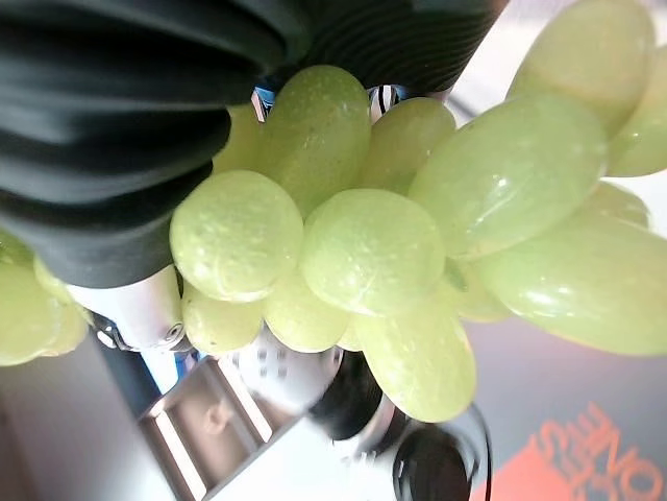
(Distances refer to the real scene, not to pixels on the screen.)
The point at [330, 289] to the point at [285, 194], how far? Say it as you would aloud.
two centimetres
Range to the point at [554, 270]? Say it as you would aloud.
six centimetres
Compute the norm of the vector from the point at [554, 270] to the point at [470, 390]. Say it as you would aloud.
three centimetres
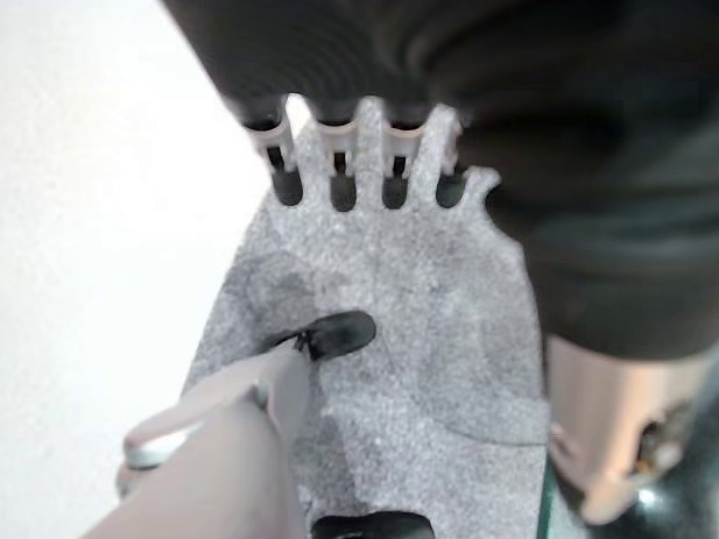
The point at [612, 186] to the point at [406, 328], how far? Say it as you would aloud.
sixty centimetres
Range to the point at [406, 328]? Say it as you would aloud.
sixty-three centimetres
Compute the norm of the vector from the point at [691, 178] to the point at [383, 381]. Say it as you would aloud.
sixty-one centimetres
